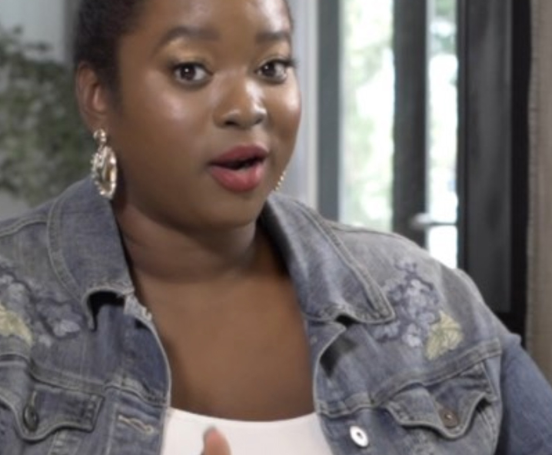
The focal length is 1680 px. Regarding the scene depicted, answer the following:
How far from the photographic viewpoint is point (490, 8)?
283 centimetres

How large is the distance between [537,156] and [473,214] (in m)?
0.26

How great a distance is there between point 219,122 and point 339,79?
1586mm

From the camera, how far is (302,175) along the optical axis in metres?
3.18

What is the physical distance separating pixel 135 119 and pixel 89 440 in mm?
328

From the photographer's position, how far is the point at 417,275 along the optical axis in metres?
1.69

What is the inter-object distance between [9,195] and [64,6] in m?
0.38

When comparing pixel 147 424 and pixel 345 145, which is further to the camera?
pixel 345 145

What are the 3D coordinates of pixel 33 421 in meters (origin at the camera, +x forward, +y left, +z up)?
(1.46, 0.21, -0.17)

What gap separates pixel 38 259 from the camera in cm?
160

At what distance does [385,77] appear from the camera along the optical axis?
3054 millimetres

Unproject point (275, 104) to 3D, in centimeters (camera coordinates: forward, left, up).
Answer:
(158, 0, 12)

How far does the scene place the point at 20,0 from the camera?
325 centimetres

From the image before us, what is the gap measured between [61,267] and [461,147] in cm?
140

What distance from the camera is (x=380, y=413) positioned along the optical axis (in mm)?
1554

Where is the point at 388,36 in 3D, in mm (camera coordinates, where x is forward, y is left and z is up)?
(3051, -203, 345)

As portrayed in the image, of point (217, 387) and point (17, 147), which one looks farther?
point (17, 147)

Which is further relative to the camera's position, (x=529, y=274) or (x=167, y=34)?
(x=529, y=274)

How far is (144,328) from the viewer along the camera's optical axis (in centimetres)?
155

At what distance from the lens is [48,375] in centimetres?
149

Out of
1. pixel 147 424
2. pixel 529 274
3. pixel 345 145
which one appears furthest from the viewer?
pixel 345 145

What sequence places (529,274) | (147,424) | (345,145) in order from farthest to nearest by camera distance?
(345,145)
(529,274)
(147,424)

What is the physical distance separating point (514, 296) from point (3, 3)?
1169 mm
